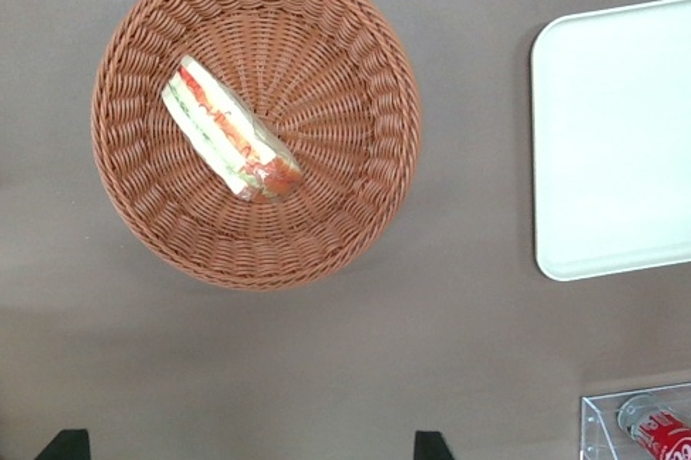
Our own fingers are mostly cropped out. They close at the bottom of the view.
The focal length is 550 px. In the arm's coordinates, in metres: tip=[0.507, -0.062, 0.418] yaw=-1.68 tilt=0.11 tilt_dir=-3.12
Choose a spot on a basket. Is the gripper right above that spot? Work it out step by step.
Basket: pixel (285, 31)
Spot straight below the gripper: (276, 203)
Gap right in the picture ≈ 0.013 m
Gap up in the picture ≈ 0.159 m
Picture right, in the arm's axes = (cos(yaw), sin(yaw)) = (cos(-1.68), sin(-1.68)) = (-0.109, -0.994)
Picture up, in the arm's axes = (-sin(yaw), cos(yaw)) = (0.994, -0.109)
Move = gap right · picture right + gap up · picture up = 0.013 · (-0.109, -0.994) + 0.159 · (0.994, -0.109) = (0.157, -0.030) m
New position = tip + move = (0.507, -0.062) + (0.157, -0.030) = (0.664, -0.092) m
Length of the move = √(0.157² + (-0.030)²) = 0.160 m
Lined up (within 0.02 m)? 0.160 ≥ 0.02, so no
